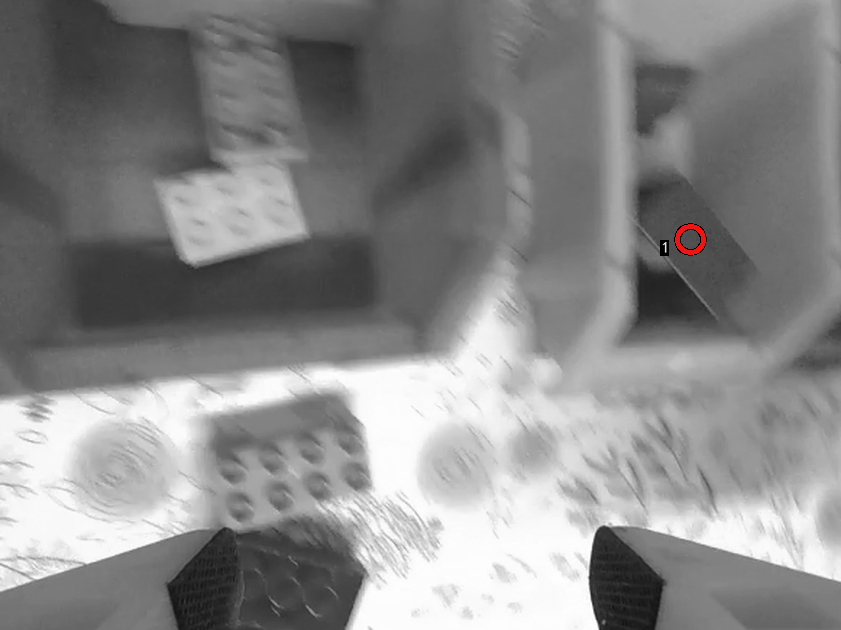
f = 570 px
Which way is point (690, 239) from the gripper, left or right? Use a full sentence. Aligning the TCP with point (690, 239) requires a shift to the right.
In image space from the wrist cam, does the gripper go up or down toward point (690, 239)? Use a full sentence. To be aimed dead at point (690, 239), I should move in my camera view up.
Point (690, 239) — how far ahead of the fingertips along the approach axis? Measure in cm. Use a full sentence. The forward offset of point (690, 239) from the gripper's fingertips along the approach axis is 16 cm.
